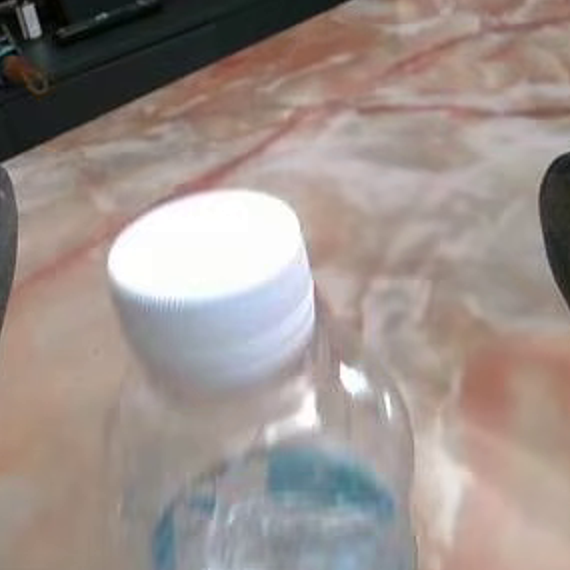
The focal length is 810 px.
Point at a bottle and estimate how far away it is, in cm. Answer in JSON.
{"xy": [261, 437], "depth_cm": 11.7}
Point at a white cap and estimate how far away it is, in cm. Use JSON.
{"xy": [209, 277], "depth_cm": 10.8}
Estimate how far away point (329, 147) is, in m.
0.432
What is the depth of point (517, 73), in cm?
46.3
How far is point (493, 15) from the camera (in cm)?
55.4
